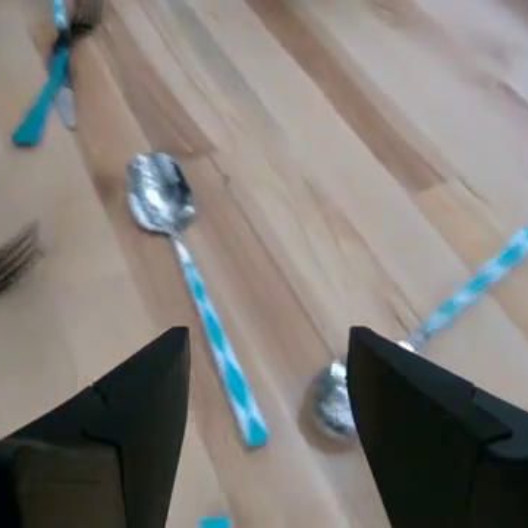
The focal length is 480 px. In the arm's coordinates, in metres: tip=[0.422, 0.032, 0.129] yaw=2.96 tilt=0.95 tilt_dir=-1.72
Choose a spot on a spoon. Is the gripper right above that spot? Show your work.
Spoon: at (191, 279)
Going straight down, the gripper lands at: (262, 461)
Error right in the image ≈ -0.035 m
Error up in the image ≈ 0.092 m
Image right, in the arm's axes = (cos(yaw), sin(yaw)) = (cos(2.96), sin(2.96)) = (-0.984, 0.181)
Image up, in the arm's axes = (-sin(yaw), cos(yaw)) = (-0.181, -0.984)
Move = error right × image right + error up × image up = -0.035 × (-0.984, 0.181) + 0.092 × (-0.181, -0.984) = (0.018, -0.097) m
New position = tip + move = (0.422, 0.032) + (0.018, -0.097) = (0.440, -0.065) m
Length of the move = √(0.018² + (-0.097)²) = 0.099 m
Lined up (within 0.02 m)? 0.099 ≥ 0.02, so no
